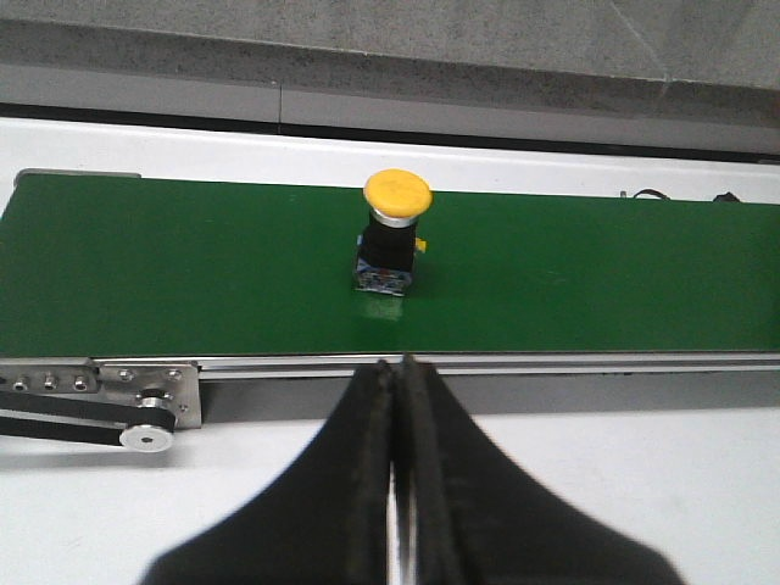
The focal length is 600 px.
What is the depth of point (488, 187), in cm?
58.2
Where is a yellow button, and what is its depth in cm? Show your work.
Location: (399, 194)
Edges: (365, 193), (432, 193)
Span in the image = 432 - 365 = 67 px
Actual span: about 3.7 cm
Distance from the camera = focal length * actual span / span in the image = 600 * 3.7 / 67 = 33.1 cm
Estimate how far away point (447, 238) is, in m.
0.42
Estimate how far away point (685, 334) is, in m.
0.38
